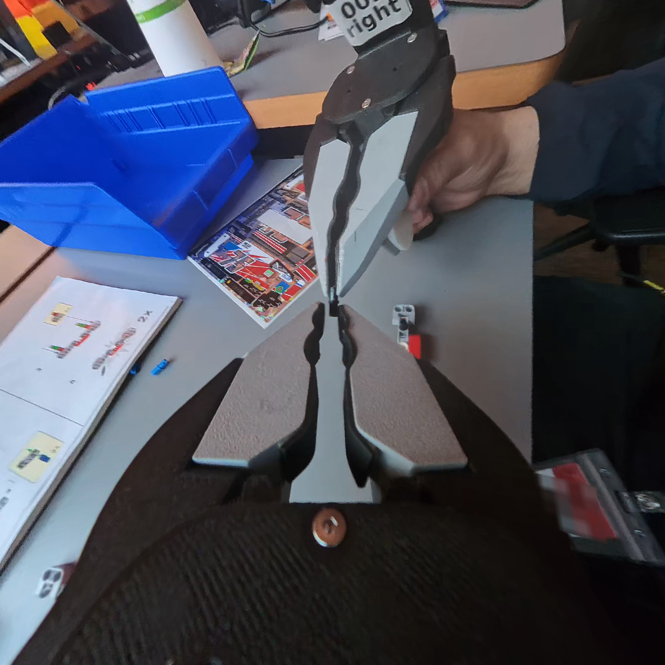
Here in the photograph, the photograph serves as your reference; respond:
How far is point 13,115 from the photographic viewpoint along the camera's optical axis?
1.25m

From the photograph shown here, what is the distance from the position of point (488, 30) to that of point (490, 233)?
8.94 inches

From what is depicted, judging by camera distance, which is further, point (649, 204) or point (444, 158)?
point (649, 204)

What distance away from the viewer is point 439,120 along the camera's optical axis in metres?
0.14

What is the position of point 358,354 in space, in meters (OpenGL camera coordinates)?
(0.009, -0.008, -0.098)

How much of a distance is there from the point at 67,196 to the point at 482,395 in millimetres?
389

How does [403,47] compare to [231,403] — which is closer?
[231,403]

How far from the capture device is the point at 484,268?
0.23 m

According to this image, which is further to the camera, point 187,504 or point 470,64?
point 470,64

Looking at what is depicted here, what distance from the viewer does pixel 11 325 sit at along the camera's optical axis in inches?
12.94

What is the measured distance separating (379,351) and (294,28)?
57.2 centimetres

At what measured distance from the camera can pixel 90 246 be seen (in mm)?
361

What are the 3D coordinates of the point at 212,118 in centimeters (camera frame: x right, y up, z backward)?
(-15.5, 27.7, -36.1)

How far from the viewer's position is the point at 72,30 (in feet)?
4.58

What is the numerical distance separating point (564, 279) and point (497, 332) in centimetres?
19.6

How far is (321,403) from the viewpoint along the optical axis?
20.0cm

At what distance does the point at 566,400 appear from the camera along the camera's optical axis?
253 millimetres

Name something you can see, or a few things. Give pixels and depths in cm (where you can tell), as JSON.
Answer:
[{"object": "blue bin", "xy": [126, 173], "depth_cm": 47.2}, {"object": "small black pin", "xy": [334, 306]}, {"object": "colourful sticker sheet", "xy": [266, 259], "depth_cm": 28.9}, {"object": "open manual", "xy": [72, 360], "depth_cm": 27.1}, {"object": "grey table", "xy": [450, 251], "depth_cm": 24.2}]
